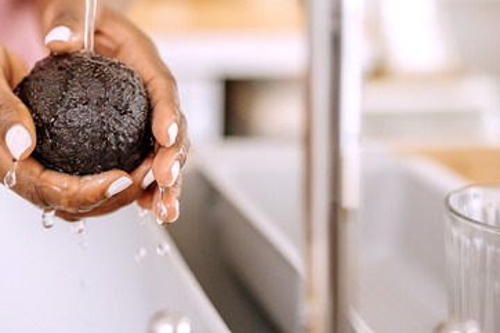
1. Is the breadth of the dark avocado at pixel <87, 113> smaller than 9.3cm? (Y/N)
Y
